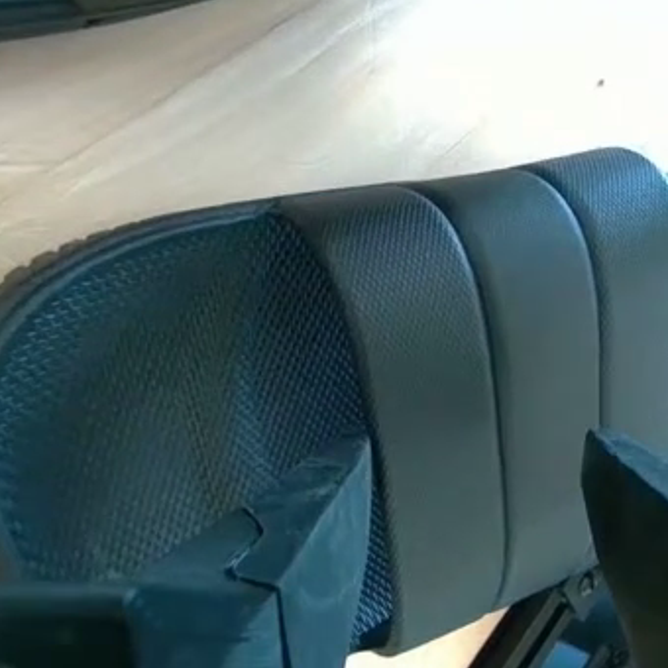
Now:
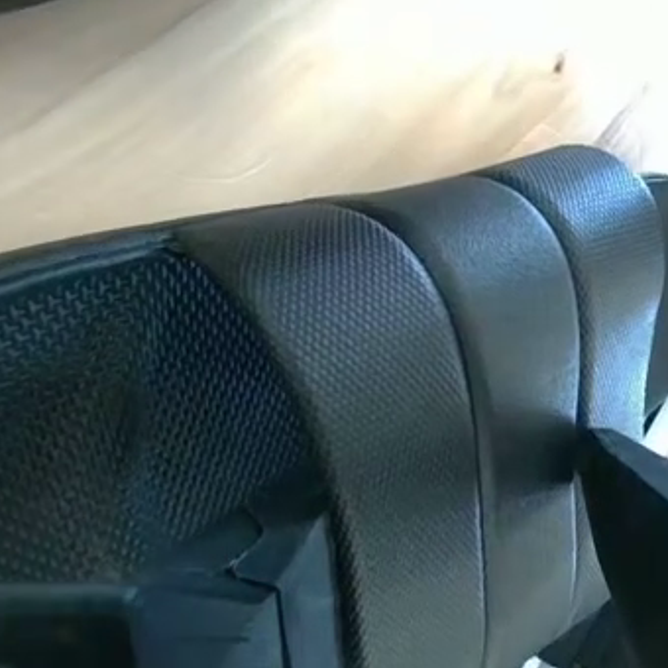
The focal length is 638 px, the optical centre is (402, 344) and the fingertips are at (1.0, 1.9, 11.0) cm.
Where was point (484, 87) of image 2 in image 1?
[533, 99]
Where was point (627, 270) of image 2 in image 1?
[647, 265]
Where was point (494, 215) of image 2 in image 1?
[529, 205]
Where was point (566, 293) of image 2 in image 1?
[585, 281]
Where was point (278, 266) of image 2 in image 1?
[350, 233]
